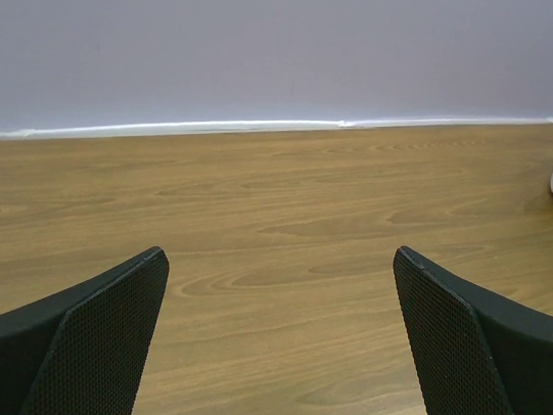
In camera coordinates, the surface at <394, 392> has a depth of 0.392 m.
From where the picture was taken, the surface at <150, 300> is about 0.135 m away.
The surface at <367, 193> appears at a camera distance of 0.610 m.
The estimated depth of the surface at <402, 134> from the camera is 0.746 m.
